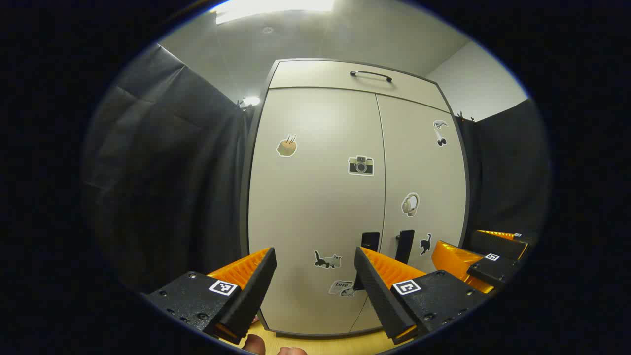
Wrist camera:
(1) camera to point (390, 208) distance pls
Solution: 27.0 cm
(2) is the camera less than 10 cm away from the dark bar handle at (370, 75)
Solution: no
(3) Who is nearer to the camera, the dark upright handle at (369, 242) or the pale double-door shoe cabinet at (315, 197)?
Solution: the dark upright handle
(4) is the camera less than 60 cm away from point (360, 174)
Solution: yes
(5) what's the real distance the pale double-door shoe cabinet at (315, 197) to the dark upright handle at (369, 242)
Solution: 12.7 cm
(6) Has point (340, 102) got more than 40 cm of space between it and the camera?
Solution: no
(7) Estimate the camera's range to point (269, 162).
Solution: 27.4 cm
(8) Is point (297, 116) nearer than 70 cm to the camera or not?
Solution: yes
